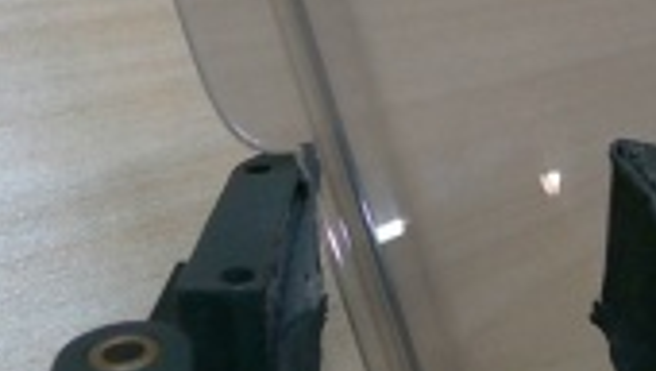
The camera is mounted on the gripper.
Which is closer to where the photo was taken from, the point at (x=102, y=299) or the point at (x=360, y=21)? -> the point at (x=102, y=299)
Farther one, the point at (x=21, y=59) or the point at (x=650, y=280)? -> the point at (x=21, y=59)
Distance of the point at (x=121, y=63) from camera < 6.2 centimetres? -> no
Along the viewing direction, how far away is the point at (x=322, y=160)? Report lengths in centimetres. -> around 11.9 centimetres
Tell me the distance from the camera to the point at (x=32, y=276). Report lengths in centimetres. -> around 11.4 centimetres
